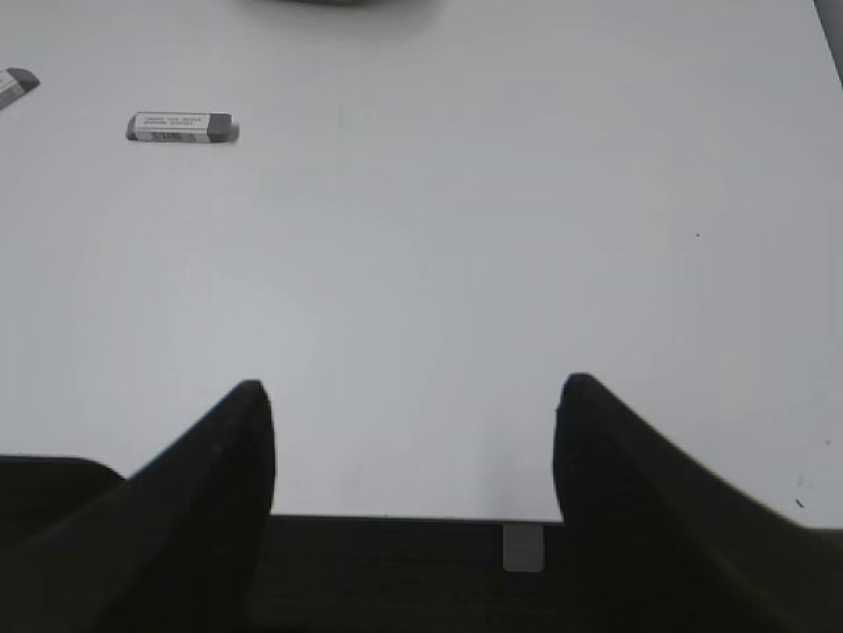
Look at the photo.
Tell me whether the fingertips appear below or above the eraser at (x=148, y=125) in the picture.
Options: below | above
below
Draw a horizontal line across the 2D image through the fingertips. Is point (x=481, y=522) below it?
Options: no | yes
yes
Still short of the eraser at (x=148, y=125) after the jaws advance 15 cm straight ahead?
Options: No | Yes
Yes
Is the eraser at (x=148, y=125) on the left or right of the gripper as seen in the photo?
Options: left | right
left
